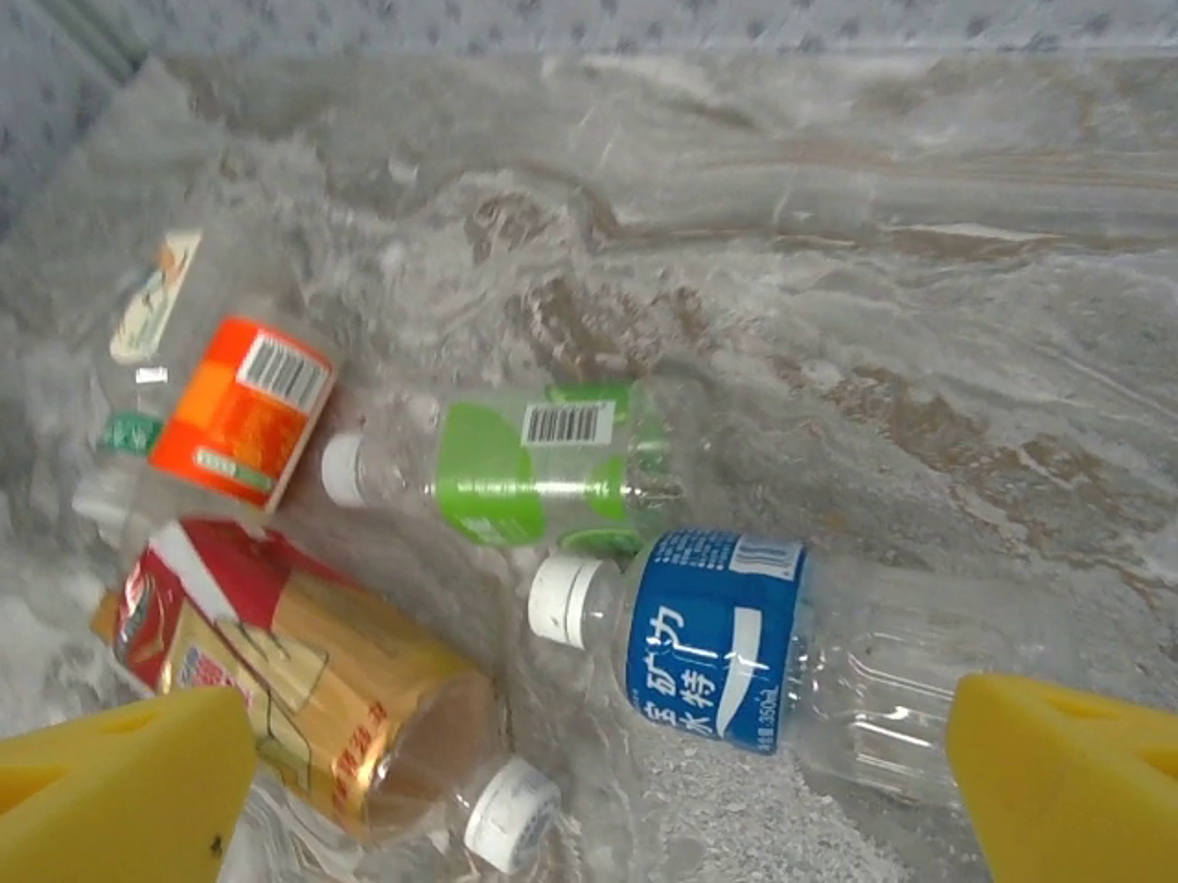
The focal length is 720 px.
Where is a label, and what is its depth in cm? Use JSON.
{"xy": [718, 589], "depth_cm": 20.9}
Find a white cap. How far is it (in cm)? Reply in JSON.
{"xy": [518, 808], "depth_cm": 21.9}
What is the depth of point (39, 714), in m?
0.339
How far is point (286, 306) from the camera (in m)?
0.417
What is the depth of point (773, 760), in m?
0.243
